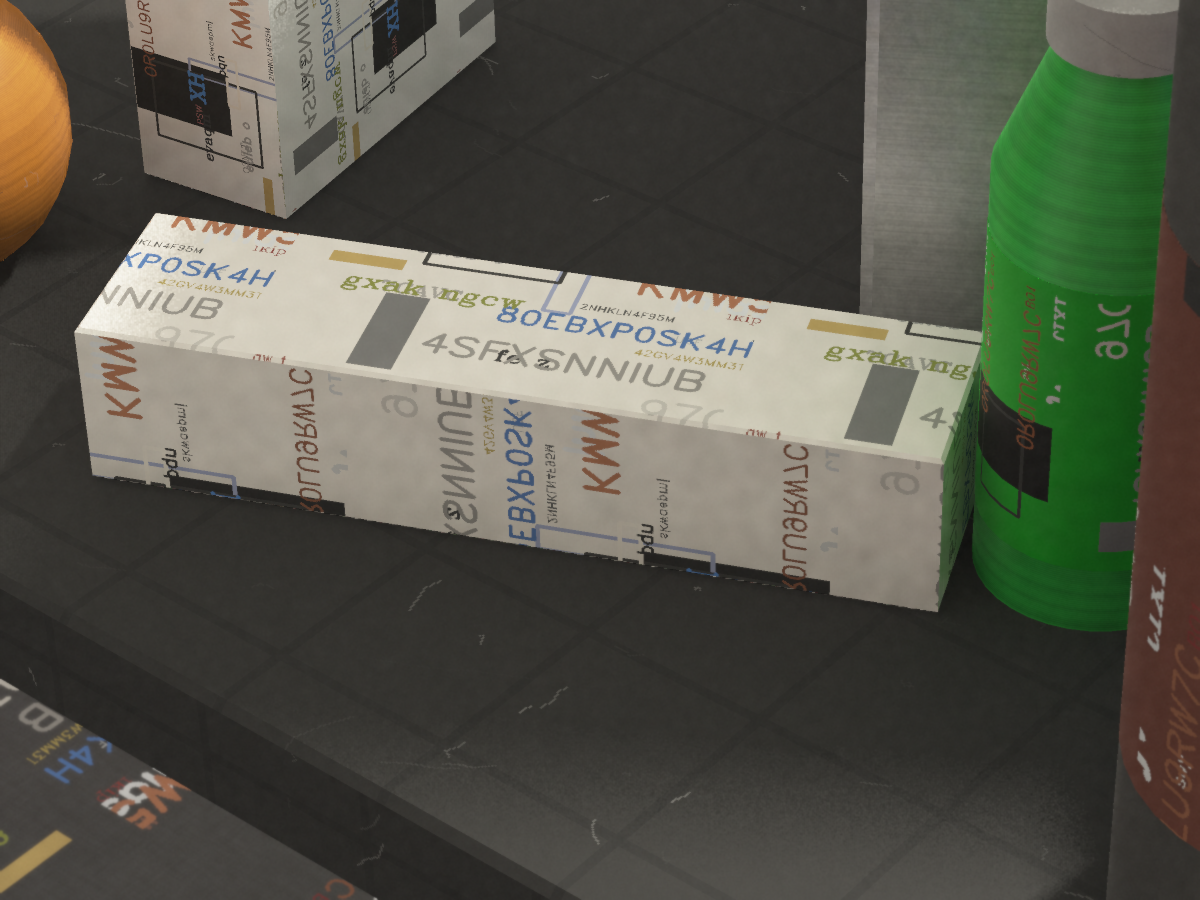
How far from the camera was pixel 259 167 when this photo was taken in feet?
2.788

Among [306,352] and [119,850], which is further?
[119,850]

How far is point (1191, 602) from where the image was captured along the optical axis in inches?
23.62

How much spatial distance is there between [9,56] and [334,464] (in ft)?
0.405

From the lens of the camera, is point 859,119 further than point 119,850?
No

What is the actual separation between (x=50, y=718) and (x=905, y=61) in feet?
4.183

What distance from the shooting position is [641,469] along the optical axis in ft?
2.418

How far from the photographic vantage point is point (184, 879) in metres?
1.852

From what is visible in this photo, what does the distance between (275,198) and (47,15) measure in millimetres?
113

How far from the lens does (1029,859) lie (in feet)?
2.238

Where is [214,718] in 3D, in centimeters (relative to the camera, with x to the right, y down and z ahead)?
(-7.4, 5.2, 72.5)

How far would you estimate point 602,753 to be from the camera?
27.86 inches

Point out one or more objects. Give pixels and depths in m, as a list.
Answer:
- box [537,408]: 0.735 m

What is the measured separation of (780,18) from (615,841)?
29.7 cm

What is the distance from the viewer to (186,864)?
1861 mm

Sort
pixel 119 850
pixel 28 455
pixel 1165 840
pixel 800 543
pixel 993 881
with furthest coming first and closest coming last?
pixel 119 850 > pixel 28 455 > pixel 800 543 > pixel 993 881 > pixel 1165 840

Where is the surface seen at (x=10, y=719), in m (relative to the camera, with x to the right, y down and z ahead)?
(-0.305, 0.140, 1.951)

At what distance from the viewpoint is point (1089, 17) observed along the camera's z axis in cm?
66.4
